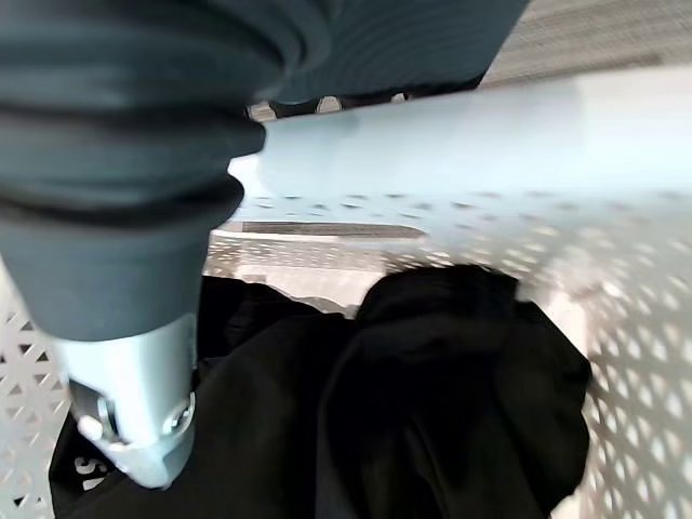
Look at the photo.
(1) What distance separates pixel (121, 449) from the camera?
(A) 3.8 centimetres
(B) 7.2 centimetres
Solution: (B) 7.2 centimetres
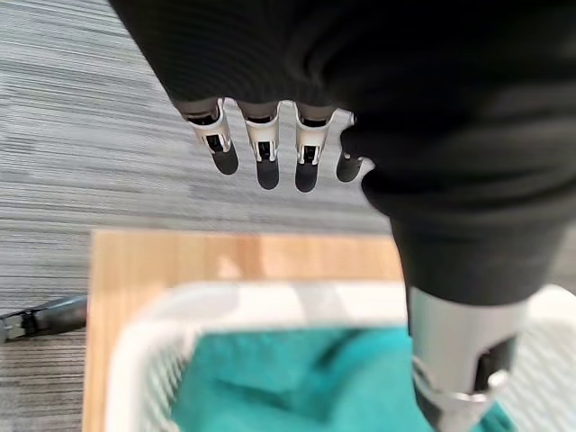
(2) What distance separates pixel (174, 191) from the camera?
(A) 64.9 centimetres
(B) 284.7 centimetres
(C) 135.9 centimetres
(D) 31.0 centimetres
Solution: (A) 64.9 centimetres
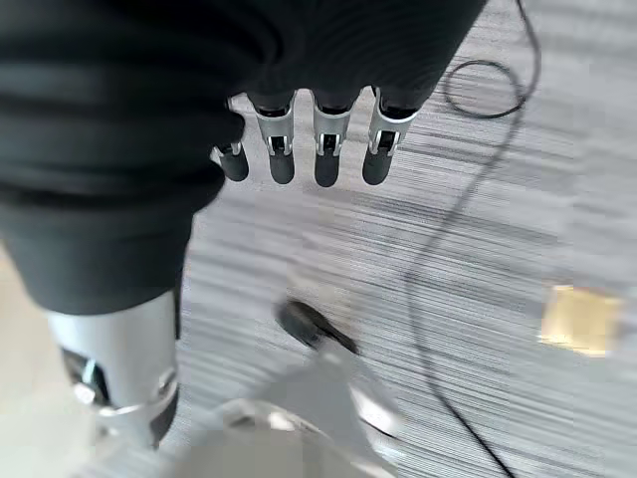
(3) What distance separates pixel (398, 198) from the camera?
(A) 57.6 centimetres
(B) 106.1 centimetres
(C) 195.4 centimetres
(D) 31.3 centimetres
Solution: (A) 57.6 centimetres
